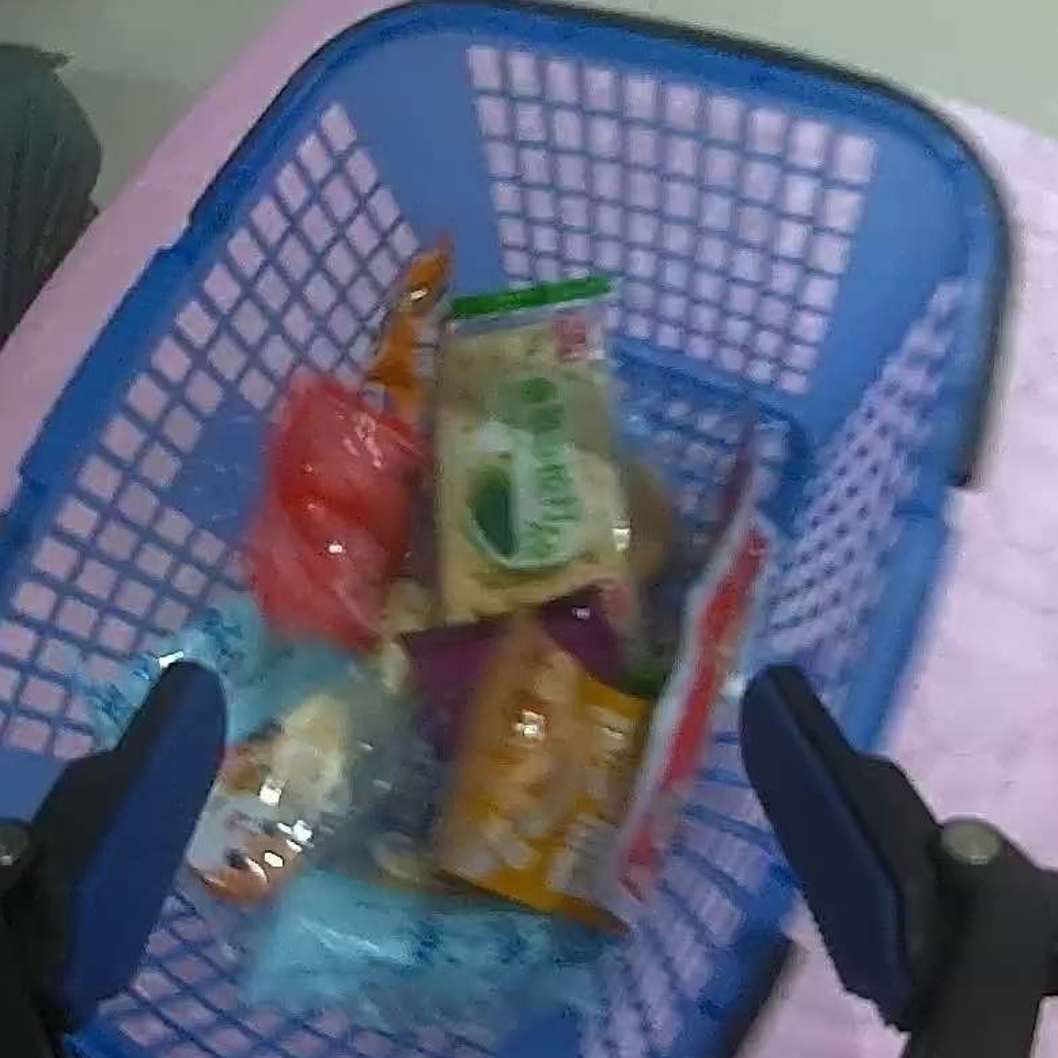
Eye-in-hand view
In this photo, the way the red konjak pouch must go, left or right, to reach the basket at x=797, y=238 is right.
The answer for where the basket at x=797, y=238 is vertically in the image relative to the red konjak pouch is up.
